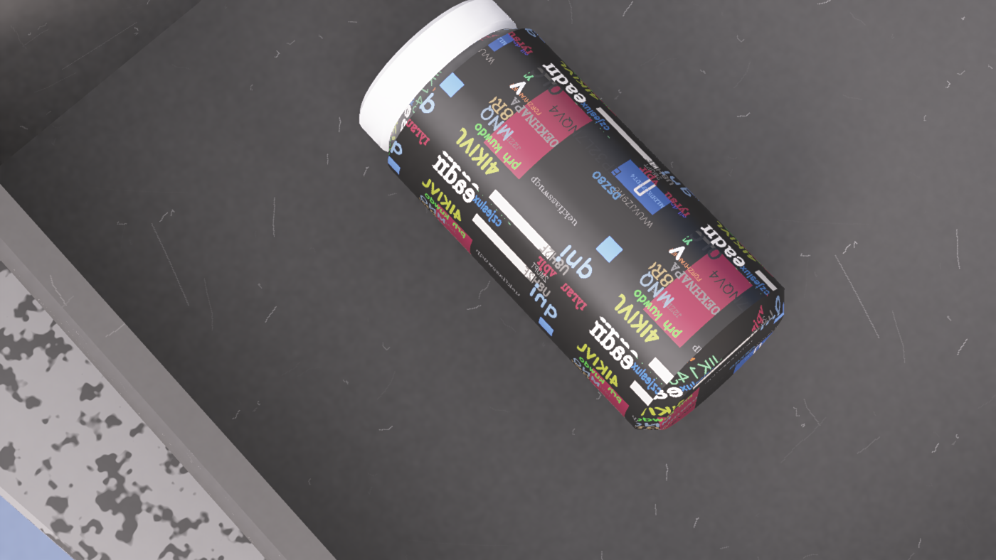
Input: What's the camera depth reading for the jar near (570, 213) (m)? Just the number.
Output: 0.812
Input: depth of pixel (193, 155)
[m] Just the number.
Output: 0.890
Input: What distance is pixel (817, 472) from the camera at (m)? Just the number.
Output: 0.857
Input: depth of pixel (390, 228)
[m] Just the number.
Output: 0.882
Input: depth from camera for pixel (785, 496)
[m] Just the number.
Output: 0.855
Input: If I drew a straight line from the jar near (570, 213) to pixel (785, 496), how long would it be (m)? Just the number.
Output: 0.130
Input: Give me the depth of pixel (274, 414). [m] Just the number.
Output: 0.864
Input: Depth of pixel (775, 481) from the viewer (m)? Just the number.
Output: 0.857
